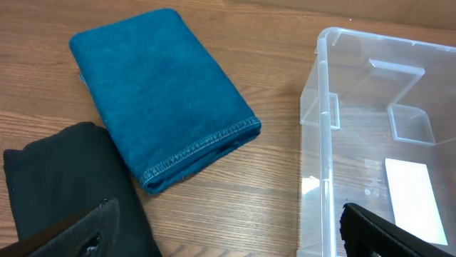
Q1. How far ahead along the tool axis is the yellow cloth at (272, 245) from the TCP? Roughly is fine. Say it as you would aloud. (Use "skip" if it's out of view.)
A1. skip

